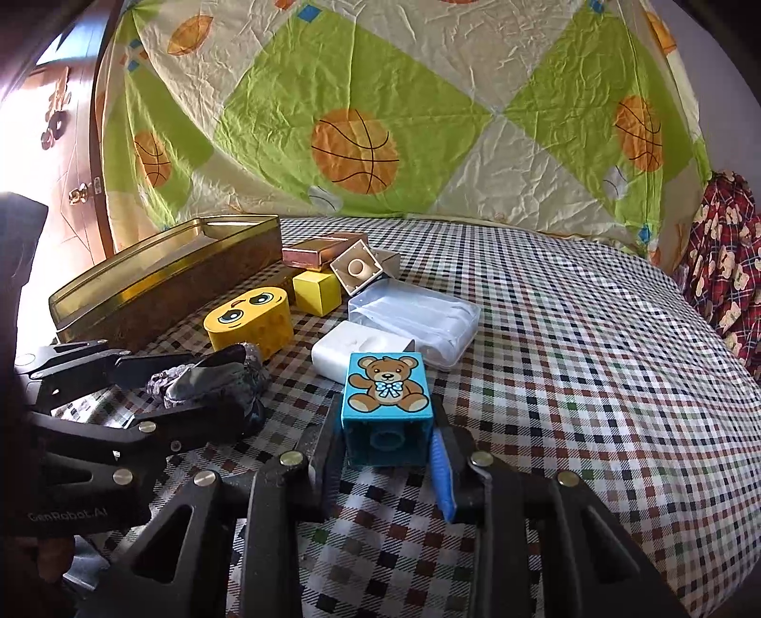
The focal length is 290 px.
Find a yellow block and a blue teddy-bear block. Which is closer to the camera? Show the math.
Yellow block: at (257, 316), depth: about 15.5 cm
Blue teddy-bear block: at (386, 412), depth: about 9.5 cm
Compare the depths: 9.5 < 15.5
Closer: blue teddy-bear block
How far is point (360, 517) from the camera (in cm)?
9.4
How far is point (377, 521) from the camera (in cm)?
9.4
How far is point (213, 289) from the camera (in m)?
0.248
